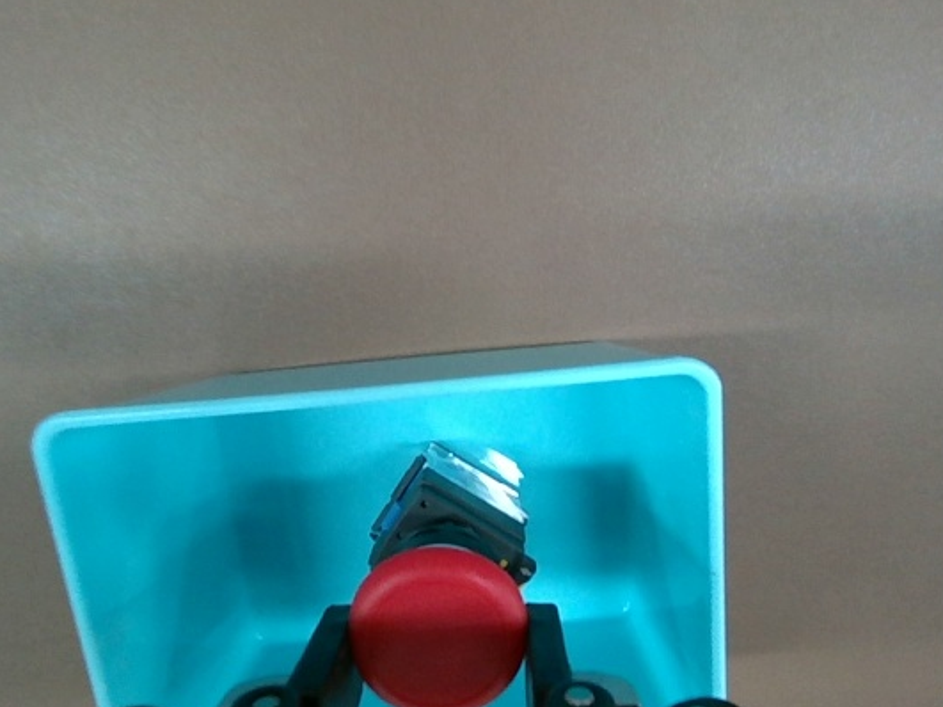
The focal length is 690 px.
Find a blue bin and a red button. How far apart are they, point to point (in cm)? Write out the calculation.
Blue bin: at (213, 505), depth ≈ 21.4 cm
Red button: at (437, 617), depth ≈ 14.1 cm
Offset across the image ≈ 7.6 cm
Depth offset = 21.4 - 14.1 = 7.3 cm
Total distance = sqrt(offset across the image^2 + depth offset^2) = sqrt(7.6^2 + 7.3^2) = 10.5 cm
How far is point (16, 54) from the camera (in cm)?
19.3
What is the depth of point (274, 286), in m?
0.21
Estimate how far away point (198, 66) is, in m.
0.19
